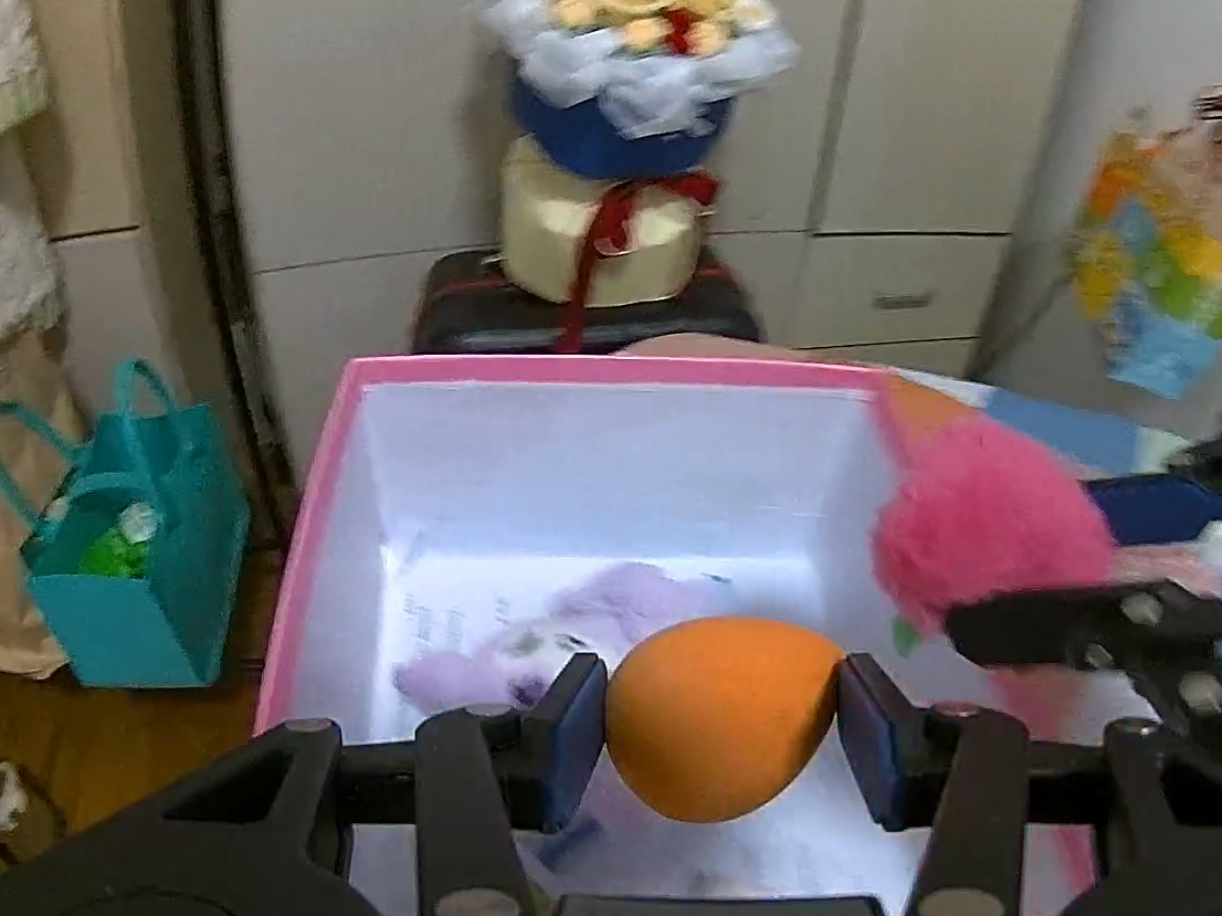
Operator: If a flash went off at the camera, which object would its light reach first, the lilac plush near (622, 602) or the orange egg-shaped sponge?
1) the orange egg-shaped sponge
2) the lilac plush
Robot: 1)
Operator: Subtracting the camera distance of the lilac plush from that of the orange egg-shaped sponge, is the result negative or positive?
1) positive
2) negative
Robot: 2)
